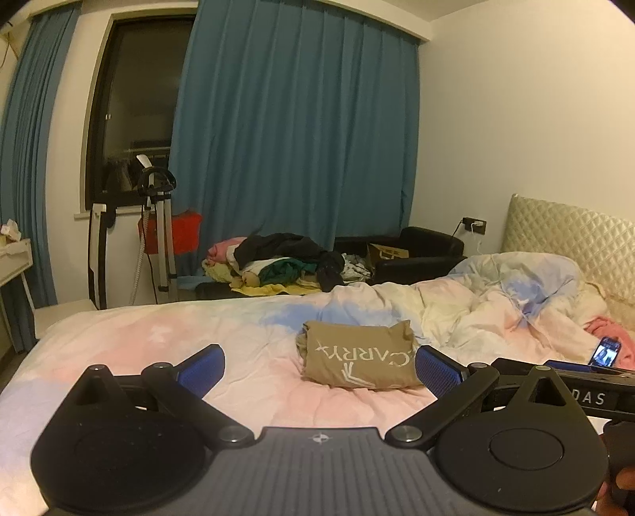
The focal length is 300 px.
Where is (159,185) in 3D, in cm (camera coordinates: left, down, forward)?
(73.5, -40.3, 117.1)

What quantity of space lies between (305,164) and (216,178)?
60.5 cm

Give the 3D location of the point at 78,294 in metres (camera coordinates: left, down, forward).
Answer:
(1.678, 0.143, 1.545)

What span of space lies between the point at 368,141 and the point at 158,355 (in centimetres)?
197.2

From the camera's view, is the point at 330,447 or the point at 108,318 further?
the point at 108,318

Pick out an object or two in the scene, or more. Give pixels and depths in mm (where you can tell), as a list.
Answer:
- folded shirt [357, 359]: 651 mm
- lit phone [605, 351]
- bed [139, 334]: 678 mm

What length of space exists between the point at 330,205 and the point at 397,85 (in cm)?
115.9

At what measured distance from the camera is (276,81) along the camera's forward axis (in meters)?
1.65

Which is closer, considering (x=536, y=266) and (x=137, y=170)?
(x=536, y=266)

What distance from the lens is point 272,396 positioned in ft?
1.79

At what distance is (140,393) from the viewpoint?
77 millimetres

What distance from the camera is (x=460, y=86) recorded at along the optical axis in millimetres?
1654

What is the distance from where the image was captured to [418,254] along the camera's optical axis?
2074 millimetres

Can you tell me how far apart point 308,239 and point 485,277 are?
0.99m

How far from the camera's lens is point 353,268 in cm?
186.2

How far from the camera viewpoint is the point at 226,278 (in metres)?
1.64

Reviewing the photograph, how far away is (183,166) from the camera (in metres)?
1.56

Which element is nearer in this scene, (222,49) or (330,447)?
(330,447)
